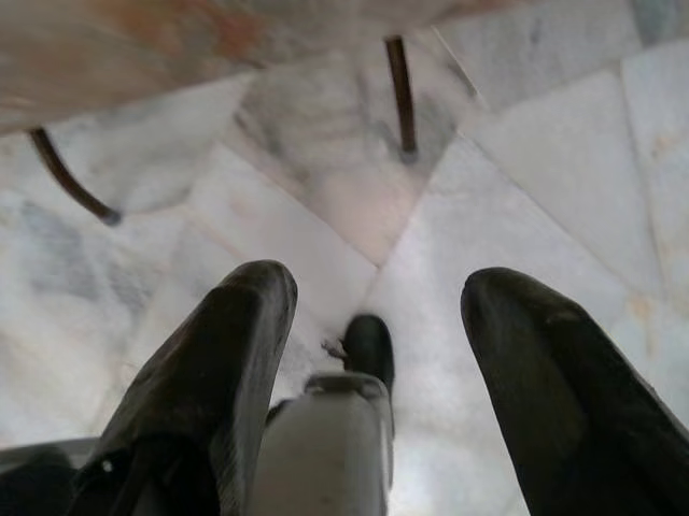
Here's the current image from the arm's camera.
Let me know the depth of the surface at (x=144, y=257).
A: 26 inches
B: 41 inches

A

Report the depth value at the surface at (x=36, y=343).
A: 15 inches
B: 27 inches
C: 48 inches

B

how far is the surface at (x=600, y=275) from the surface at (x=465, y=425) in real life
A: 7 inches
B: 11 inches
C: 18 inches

B

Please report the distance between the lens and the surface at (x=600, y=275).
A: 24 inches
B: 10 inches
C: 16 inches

A

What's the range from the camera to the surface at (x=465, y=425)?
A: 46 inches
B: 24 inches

B

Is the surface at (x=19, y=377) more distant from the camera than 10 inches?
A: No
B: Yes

B

